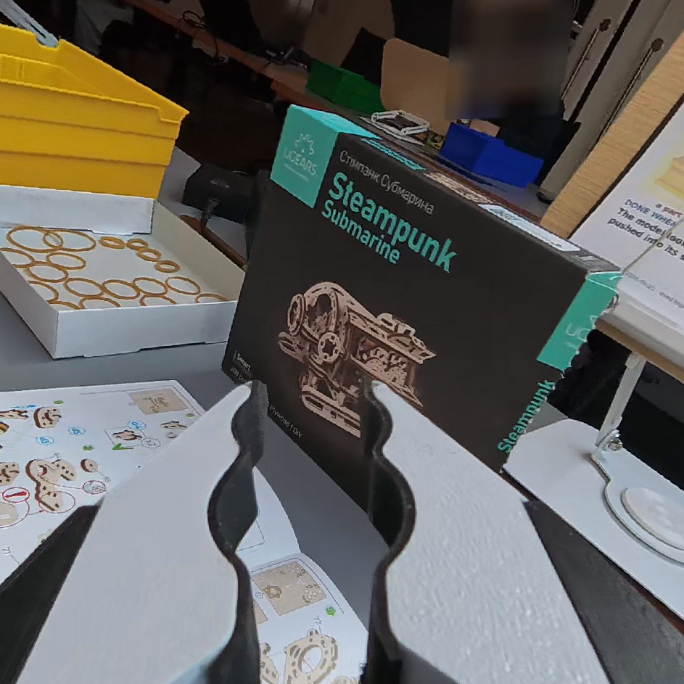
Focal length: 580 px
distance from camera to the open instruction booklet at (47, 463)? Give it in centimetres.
26.4 cm
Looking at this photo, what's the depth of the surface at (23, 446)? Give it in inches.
10.6 in
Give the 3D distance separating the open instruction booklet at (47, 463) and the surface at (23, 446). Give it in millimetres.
17 mm
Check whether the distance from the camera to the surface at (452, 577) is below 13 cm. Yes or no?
Yes
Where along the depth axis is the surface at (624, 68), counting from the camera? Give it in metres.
4.402 m
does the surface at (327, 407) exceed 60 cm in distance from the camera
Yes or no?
No
